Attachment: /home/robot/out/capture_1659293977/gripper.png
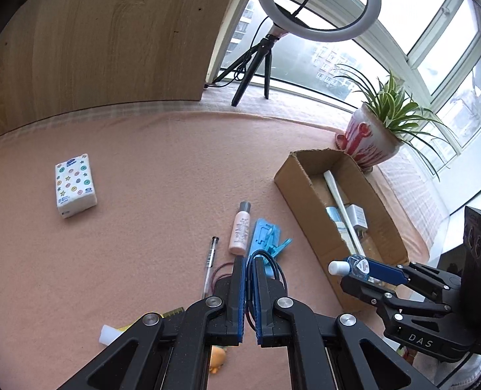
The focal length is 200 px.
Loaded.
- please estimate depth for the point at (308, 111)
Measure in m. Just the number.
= 0.632
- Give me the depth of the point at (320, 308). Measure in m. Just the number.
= 0.241
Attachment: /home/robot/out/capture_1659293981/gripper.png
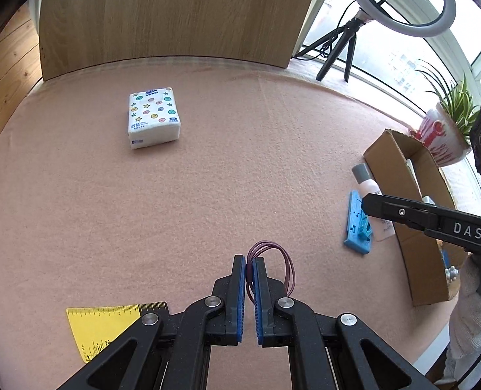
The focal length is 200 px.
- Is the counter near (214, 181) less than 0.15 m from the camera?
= No.
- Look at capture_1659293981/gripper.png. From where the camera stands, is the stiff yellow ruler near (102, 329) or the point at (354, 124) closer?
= stiff yellow ruler near (102, 329)
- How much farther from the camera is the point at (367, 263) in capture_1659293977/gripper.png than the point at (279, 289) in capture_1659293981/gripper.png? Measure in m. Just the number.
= 0.084
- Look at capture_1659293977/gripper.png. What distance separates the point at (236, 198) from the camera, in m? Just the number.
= 0.303
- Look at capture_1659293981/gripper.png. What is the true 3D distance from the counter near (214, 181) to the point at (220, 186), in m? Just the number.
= 0.008
